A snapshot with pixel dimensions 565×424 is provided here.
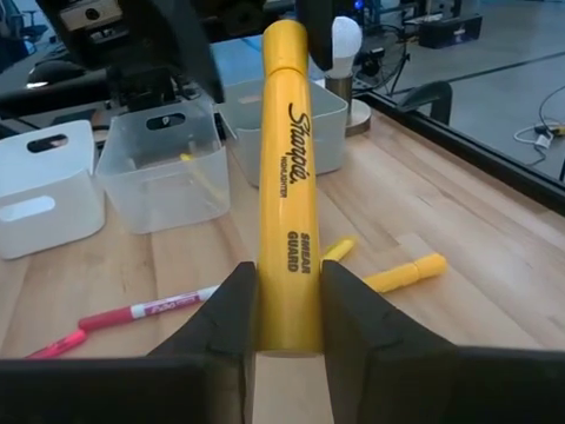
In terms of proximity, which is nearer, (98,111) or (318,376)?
(318,376)

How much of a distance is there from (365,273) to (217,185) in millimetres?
175

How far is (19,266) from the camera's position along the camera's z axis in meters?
0.39

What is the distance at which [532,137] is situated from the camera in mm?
2254

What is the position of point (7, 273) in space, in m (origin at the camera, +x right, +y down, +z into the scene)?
(-0.298, 0.067, 0.385)

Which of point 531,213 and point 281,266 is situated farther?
point 531,213

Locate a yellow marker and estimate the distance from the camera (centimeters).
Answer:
(287, 177), 11.5 centimeters

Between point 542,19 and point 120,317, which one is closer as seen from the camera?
point 120,317

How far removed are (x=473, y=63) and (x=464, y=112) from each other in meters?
1.08

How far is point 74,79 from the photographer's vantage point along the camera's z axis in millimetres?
806

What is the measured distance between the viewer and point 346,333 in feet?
0.25

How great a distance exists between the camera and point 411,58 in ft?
12.15

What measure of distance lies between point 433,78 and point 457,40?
97.4cm

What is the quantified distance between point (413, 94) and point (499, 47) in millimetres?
3764

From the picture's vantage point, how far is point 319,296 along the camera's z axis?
3.86 inches

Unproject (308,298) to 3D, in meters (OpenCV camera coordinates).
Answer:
(0.006, 0.022, 0.098)

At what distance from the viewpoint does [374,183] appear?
46.7 centimetres

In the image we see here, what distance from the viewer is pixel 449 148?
51.0 cm
